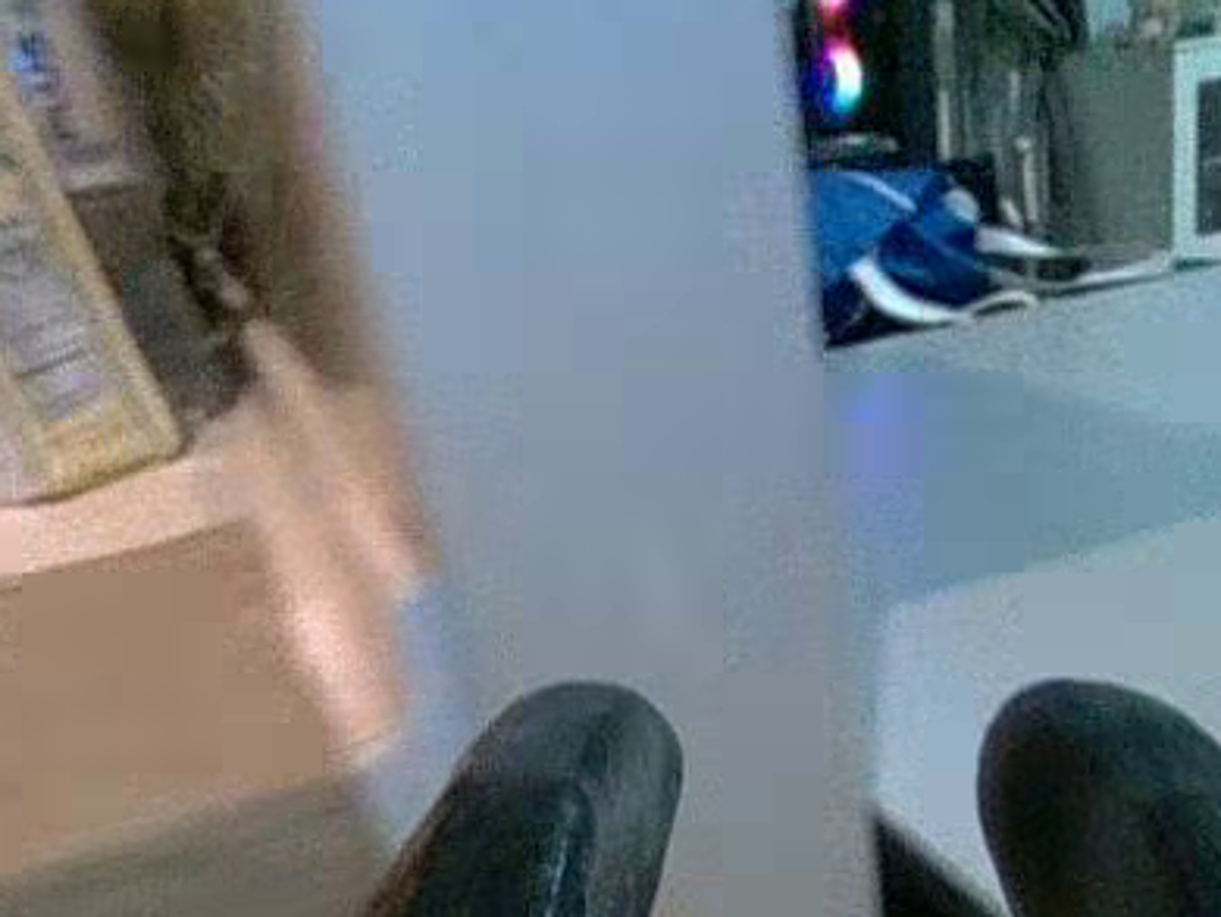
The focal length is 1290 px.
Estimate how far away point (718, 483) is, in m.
0.273
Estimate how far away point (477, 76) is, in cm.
22.6
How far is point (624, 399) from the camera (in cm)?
25.8
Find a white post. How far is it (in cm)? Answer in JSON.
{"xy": [558, 114], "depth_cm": 23.3}
